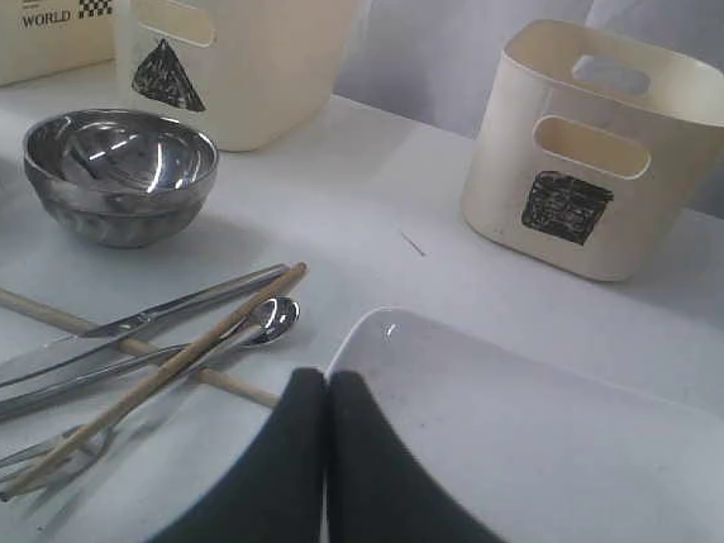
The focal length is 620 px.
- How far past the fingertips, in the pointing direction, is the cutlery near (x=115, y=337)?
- The cutlery near (x=115, y=337) is 21.4 cm ahead.
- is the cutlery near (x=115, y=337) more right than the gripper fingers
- No
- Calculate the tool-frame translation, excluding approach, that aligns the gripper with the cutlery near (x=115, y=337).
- The gripper should go 11.8 cm to the left and 10.1 cm down.
